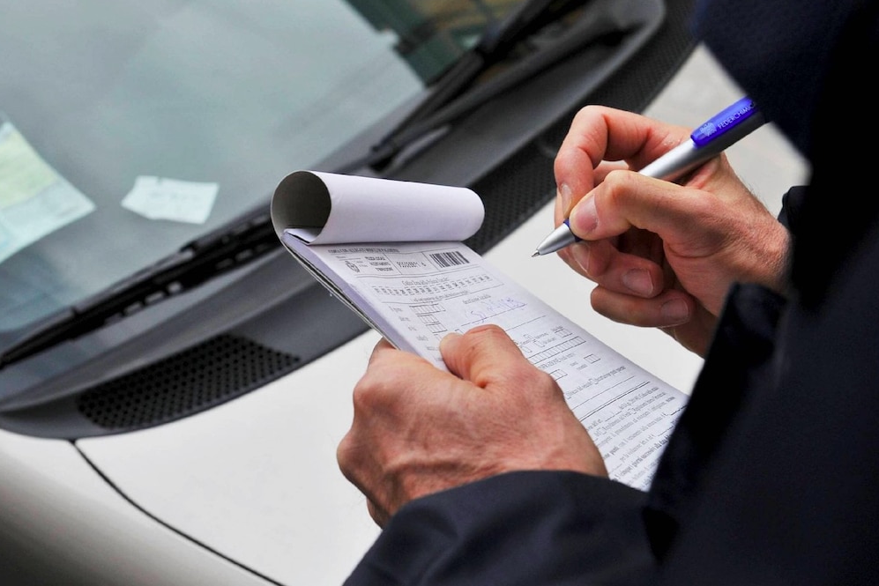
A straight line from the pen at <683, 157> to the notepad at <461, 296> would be 0.130 meters long.
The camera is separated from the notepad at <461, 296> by 0.529 meters.
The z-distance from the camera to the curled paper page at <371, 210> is 0.513 meters.
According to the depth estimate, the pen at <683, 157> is 0.576 meters from the camera.
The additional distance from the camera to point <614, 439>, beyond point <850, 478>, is 0.159 meters.
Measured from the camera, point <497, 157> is 0.771 meters away.
